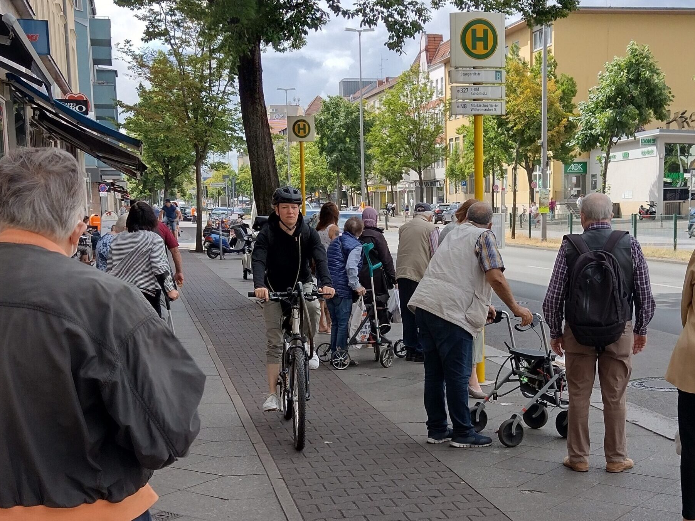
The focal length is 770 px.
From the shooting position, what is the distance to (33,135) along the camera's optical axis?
1620 cm

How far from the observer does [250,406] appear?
6.92 m

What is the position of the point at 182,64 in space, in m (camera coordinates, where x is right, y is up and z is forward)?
(-6.29, 7.47, 29.44)

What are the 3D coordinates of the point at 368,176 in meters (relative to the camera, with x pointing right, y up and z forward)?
(2.14, 8.57, 78.22)

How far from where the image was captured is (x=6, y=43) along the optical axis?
236 inches

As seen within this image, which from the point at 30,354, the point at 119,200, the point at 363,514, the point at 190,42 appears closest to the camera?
the point at 30,354

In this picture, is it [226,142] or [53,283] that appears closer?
[53,283]

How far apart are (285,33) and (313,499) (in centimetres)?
1084

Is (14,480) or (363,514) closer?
(14,480)

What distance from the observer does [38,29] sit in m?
11.2

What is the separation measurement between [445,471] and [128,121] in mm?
31236

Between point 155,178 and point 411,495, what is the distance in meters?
60.7

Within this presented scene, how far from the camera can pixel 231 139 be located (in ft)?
100.0

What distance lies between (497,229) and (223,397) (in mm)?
3001

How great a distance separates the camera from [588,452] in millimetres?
4939

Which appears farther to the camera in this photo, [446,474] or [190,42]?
[190,42]

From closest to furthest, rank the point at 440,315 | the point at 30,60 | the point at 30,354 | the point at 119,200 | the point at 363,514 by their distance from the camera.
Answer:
the point at 30,354, the point at 363,514, the point at 440,315, the point at 30,60, the point at 119,200

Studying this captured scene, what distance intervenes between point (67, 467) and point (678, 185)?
5358cm

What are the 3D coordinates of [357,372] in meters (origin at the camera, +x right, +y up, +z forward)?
(0.12, -1.24, 8.52)

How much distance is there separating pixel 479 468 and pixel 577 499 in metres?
0.77

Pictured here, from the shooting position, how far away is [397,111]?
52.7 metres

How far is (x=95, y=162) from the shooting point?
144ft

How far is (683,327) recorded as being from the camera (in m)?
3.86
